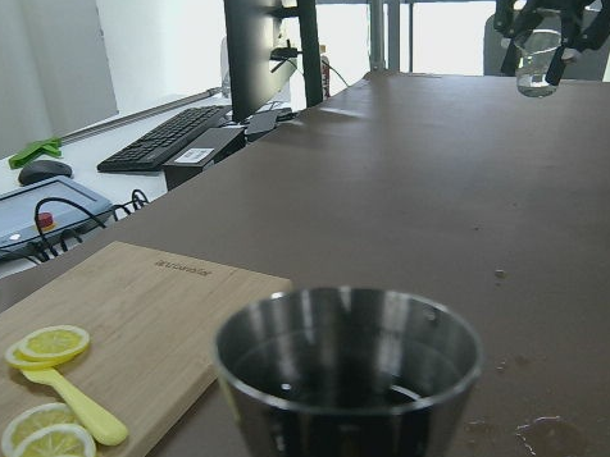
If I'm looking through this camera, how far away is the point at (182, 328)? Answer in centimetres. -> approx. 54.0 cm
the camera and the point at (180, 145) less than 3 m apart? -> yes
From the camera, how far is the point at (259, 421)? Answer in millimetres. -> approx. 93 mm
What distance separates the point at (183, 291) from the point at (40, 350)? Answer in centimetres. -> approx. 14.6 cm
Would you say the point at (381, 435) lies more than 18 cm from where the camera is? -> no
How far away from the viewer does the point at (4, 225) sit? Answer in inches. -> approx. 38.7 in
